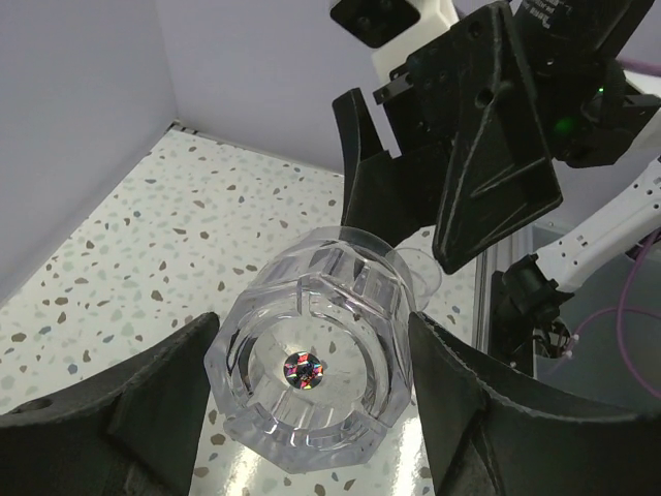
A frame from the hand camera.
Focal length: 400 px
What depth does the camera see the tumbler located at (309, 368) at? 12.7 centimetres
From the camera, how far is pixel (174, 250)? 69.6 centimetres
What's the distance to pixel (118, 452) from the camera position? 7.6 centimetres
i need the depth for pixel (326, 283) 12.2 centimetres
